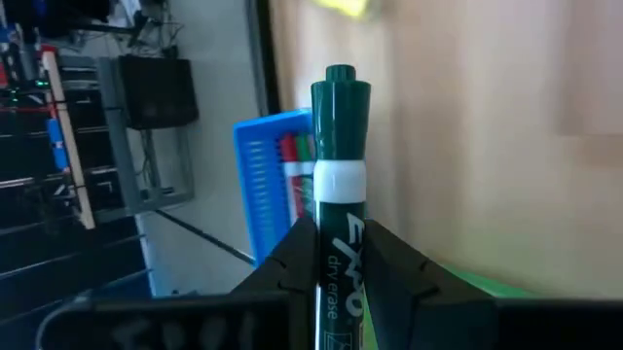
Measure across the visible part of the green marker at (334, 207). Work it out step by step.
True span ≈ 1.5 cm
Edges: (315, 207), (363, 207)
Apparent span = 363 - 315 = 48 px
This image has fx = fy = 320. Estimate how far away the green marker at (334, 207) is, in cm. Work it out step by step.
Distance = focal length · true span / apparent span = 320 · 1.5 / 48 = 10.0 cm
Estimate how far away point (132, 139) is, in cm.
262.4
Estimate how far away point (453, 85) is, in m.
0.20
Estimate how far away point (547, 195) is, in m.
0.17
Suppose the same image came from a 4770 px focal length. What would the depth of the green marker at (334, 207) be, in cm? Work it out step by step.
Distance = focal length · true span / apparent span = 4770 · 1.5 / 48 = 149.1 cm
